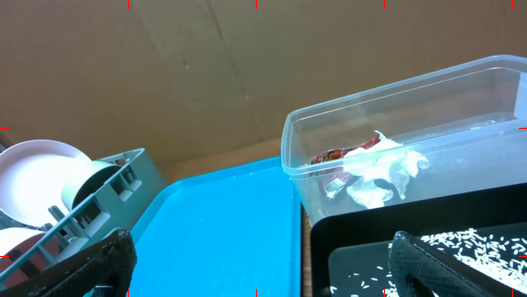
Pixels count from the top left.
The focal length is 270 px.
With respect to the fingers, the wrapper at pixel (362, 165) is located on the right.
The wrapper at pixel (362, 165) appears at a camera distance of 275 mm.
